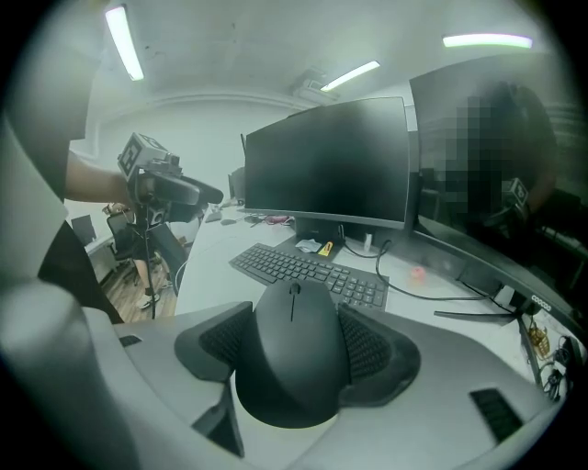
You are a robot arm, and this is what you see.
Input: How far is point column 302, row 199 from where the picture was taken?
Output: 39.4 centimeters
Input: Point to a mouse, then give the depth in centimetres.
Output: column 292, row 358, 5.7 centimeters
